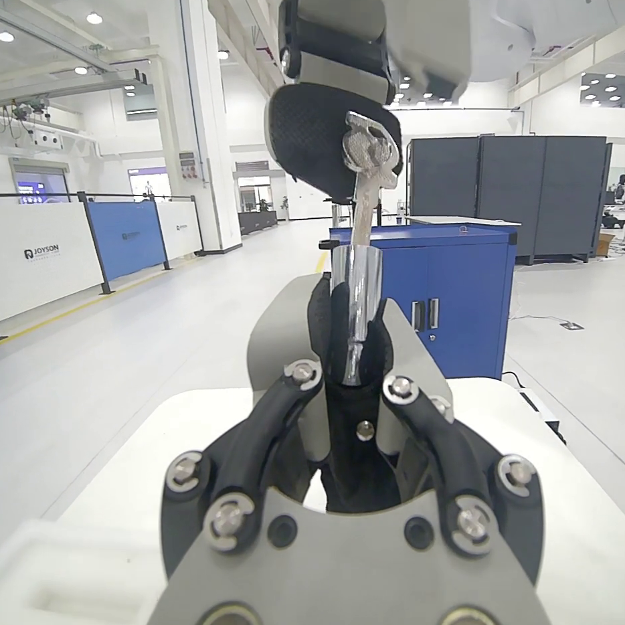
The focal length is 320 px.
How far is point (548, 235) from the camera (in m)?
4.158
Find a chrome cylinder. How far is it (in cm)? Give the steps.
Position in the image: (355, 265)
Endpoints: (356, 245), (356, 385)
Size in the image = 385 - 245 = 140 px
True size ≈ 4.9 cm
Distance = focal length × true size / size in the image = 320 × 4.9 / 140 = 11.2 cm
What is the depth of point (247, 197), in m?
7.022
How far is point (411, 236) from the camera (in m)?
1.079
